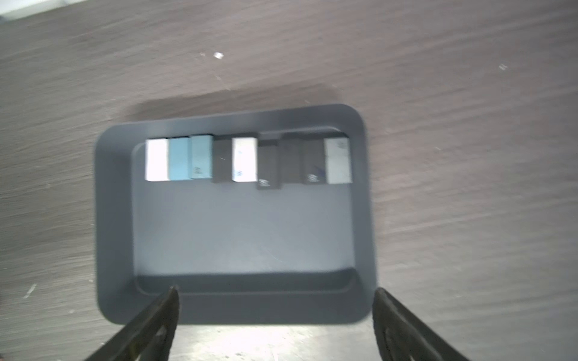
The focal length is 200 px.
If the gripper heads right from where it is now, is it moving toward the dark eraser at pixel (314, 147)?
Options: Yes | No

Yes

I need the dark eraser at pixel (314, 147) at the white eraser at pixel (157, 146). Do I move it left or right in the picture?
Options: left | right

left

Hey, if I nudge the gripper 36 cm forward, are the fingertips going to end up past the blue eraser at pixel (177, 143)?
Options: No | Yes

Yes

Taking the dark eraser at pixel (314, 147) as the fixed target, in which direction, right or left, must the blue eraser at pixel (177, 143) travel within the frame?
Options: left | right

right

